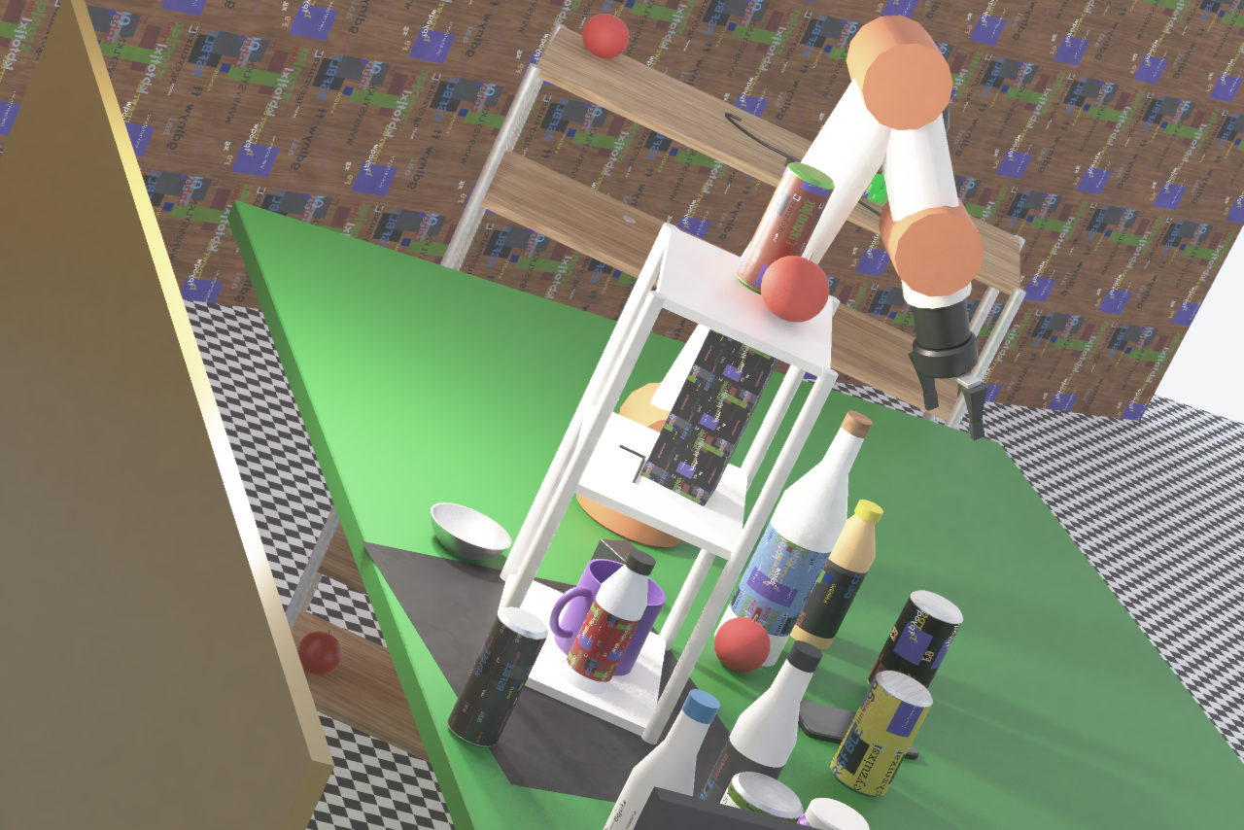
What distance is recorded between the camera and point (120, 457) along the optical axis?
3.443 meters

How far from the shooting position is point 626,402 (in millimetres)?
4007

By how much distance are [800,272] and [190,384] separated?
61.6 cm

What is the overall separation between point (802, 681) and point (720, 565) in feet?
2.531

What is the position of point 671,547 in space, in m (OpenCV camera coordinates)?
(0.058, 0.156, 3.990)

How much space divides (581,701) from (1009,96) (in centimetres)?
444.4

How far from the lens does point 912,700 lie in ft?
11.632

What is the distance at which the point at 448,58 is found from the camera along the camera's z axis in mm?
6657

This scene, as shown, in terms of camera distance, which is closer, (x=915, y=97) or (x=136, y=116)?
(x=915, y=97)

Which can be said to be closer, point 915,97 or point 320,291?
point 915,97

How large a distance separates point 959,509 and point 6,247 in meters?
1.313

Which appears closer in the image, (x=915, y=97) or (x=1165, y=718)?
(x=915, y=97)

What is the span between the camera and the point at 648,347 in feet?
15.160

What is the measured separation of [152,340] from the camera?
3.455 m

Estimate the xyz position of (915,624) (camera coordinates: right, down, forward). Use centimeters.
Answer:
(33.0, 23.5, 381.4)

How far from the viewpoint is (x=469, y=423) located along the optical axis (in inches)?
160.50

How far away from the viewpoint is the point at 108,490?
3448mm
